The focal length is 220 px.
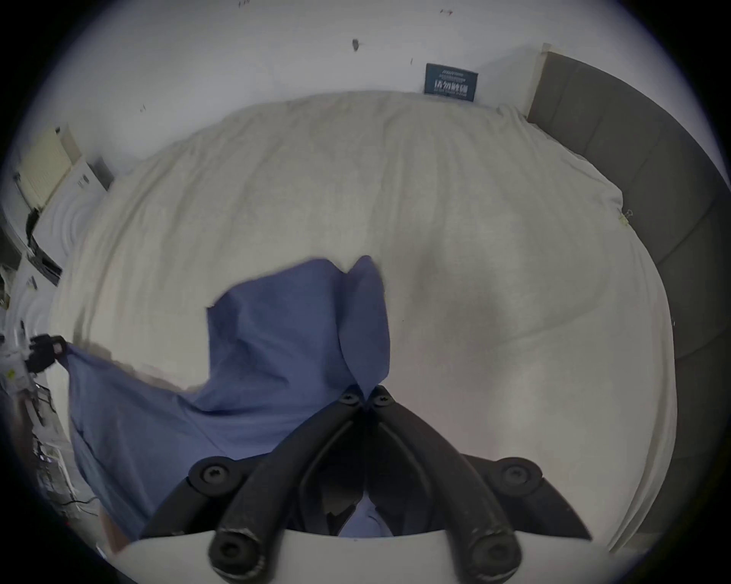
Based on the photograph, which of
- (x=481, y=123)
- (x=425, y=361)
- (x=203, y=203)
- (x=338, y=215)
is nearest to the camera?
(x=425, y=361)

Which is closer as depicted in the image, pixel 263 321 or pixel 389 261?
pixel 263 321

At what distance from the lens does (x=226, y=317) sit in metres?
0.163

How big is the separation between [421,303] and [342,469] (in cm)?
12.5

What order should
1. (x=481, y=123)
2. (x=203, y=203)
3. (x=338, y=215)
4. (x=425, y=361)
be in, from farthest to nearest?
(x=481, y=123) → (x=203, y=203) → (x=338, y=215) → (x=425, y=361)

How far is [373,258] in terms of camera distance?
18.3cm

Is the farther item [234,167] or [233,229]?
[234,167]

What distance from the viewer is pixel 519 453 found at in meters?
0.106

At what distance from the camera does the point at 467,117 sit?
349mm

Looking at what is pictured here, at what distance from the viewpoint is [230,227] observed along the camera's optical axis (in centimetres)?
21.7

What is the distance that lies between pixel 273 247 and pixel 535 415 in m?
0.278

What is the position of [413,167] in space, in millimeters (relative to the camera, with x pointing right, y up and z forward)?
(61, 159, 241)

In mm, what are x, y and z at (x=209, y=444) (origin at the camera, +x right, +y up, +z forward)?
(-130, -128, 120)

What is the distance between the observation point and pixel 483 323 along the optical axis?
5.96 inches

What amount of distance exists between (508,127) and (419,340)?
53.5 centimetres

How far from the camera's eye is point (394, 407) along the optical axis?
0.085m

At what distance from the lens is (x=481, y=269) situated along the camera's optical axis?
17.0 cm

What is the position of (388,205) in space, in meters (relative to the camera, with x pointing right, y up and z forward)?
(0.023, 0.089, 0.210)

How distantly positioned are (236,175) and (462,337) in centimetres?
37.1

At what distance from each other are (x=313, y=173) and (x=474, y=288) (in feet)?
0.767

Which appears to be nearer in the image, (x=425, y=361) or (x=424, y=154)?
(x=425, y=361)

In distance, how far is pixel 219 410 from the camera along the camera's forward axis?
0.434ft

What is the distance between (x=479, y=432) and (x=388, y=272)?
0.471 ft
